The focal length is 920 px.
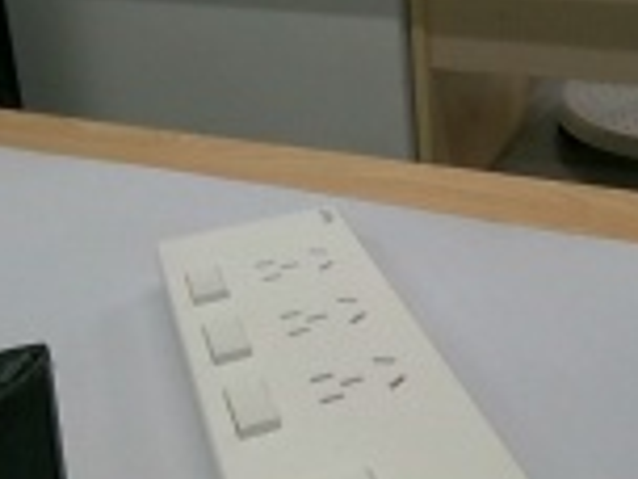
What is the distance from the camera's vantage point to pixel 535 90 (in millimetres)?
2178

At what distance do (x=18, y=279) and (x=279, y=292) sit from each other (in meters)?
0.155

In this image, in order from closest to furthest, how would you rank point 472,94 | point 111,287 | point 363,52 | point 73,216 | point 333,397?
point 333,397 → point 111,287 → point 73,216 → point 363,52 → point 472,94

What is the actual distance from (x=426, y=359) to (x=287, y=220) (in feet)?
0.429

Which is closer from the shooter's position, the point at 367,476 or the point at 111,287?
the point at 367,476

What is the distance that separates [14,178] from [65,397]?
239mm

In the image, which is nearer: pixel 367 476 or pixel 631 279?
pixel 367 476

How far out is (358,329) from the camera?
13.47 inches

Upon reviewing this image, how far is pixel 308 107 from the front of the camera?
5.740 feet

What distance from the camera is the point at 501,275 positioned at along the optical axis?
1.356 feet

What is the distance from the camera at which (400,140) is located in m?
1.687

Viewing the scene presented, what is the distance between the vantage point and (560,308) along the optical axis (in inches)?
15.06

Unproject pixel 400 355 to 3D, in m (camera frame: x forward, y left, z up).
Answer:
(0.325, -0.030, -0.042)

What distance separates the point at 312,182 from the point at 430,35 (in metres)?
1.077

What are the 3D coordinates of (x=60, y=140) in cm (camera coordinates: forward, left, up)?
(67.9, 18.1, 6.9)

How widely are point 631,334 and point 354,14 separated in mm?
1331

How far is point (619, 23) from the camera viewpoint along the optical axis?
1426mm

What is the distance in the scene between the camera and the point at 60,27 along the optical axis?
6.388ft

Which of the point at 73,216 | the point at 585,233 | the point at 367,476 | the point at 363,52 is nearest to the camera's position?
the point at 367,476

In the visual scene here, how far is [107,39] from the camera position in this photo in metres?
1.903

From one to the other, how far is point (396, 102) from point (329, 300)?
1.332 meters

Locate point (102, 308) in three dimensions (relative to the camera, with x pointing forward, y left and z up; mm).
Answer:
(425, 97, -32)

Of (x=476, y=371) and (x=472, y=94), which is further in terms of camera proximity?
(x=472, y=94)
